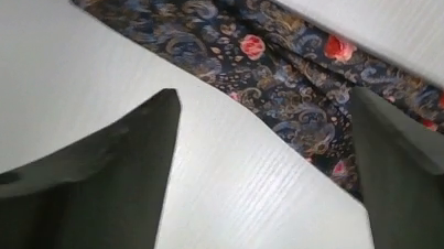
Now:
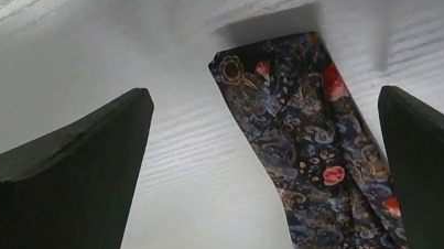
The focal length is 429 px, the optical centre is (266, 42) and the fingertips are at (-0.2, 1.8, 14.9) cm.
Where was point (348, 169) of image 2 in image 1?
[269, 38]
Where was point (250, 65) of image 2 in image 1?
out of view
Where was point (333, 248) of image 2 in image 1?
[326, 129]
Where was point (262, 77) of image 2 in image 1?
out of view
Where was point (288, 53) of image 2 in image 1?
out of view
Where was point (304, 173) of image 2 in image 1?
[224, 57]
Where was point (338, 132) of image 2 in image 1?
[227, 5]
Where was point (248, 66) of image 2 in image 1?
out of view
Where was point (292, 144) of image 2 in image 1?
[189, 34]
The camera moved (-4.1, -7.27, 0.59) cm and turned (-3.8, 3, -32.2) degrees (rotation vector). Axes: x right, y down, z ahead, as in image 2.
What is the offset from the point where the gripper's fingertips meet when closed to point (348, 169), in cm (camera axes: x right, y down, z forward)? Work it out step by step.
Match in image 1: (269, 38)
Lens distortion: small
Without the rotation = (269, 38) rotated by (3.8, -3, 32.2) degrees = (257, 7)
Parallax in y = 7 - 169 = -162 px
Pixels from centre = 7 - 42 = -35 px
Depth = (focal length · move down - pixels from centre · move ahead) / parallax = (429 · (-7.27) - (-35) · 0.59) / (-162) = (-3118.83 - (-20.65)) / (-162) = -3098.18 / (-162) = 19.1 cm
Right of the camera = (x - centre x) · depth / focal length = (348 - 266) · 19.1 / 429 = 3.7 cm
Down from the camera = (y - centre y) · depth / focal length = (169 - 42) · 19.1 / 429 = 5.7 cm
From the fingertips = (right, down, depth) - fingertips = (3.7, 5.7, 19.1) - (-0.2, 1.8, 14.9) = (3.9, 3.9, 4.2) cm
Between the fingers? no
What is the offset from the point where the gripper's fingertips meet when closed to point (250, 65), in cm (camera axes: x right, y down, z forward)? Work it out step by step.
Match in image 1: out of view, so can't triangulate
Depth by eye ≈ 14.3 cm
Right of the camera = (x - centre x) · depth / focal length = (250 - 266) · 14.3 / 429 = -0.5 cm
Down from the camera = (y - centre y) · depth / focal length = (65 - 42) · 14.3 / 429 = 0.8 cm
From the fingertips = (right, down, depth) - fingertips = (-0.5, 0.8, 14.3) - (-0.2, 1.8, 14.9) = (-0.3, -1.0, -0.6) cm
Between the fingers? maybe
